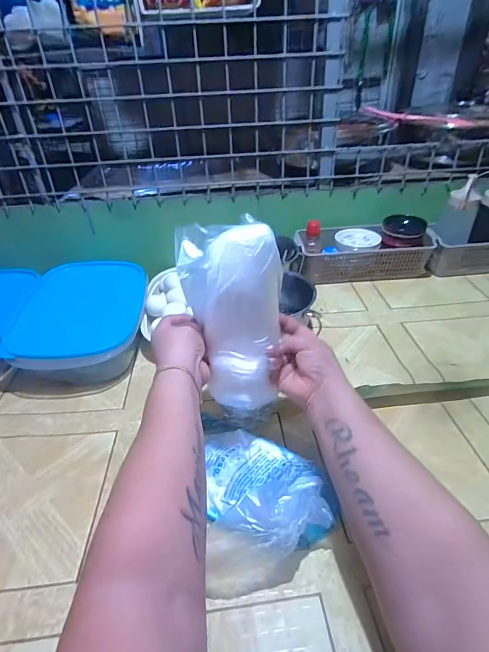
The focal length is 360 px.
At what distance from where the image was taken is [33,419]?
0.59 m

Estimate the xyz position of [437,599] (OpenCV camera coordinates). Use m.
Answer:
(0.140, 0.197, 0.263)

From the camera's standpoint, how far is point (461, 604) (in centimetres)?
25.2

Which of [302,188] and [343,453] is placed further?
[302,188]

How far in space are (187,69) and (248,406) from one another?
62.0cm

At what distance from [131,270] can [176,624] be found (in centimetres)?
67.9

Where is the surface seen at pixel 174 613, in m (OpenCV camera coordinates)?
(-0.048, 0.197, 0.250)

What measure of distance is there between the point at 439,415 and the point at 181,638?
47.2 cm

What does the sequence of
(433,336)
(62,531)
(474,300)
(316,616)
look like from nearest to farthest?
1. (316,616)
2. (62,531)
3. (433,336)
4. (474,300)

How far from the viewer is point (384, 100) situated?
5.009 ft

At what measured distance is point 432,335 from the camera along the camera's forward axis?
65.1cm

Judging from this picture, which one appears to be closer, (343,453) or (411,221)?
(343,453)

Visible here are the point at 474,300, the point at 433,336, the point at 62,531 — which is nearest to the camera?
the point at 62,531

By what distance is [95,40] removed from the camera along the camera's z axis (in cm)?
63.8

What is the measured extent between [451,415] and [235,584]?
0.39 m

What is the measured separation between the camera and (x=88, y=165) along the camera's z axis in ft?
2.48

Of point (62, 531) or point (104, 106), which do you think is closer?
point (62, 531)

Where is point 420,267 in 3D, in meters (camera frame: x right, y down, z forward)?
(0.390, -0.129, 0.806)

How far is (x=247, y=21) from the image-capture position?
64.2 centimetres

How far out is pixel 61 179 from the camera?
2.512 ft

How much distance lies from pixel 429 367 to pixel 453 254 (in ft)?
1.17

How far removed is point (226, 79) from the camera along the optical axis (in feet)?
2.25

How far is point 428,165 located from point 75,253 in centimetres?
80.7
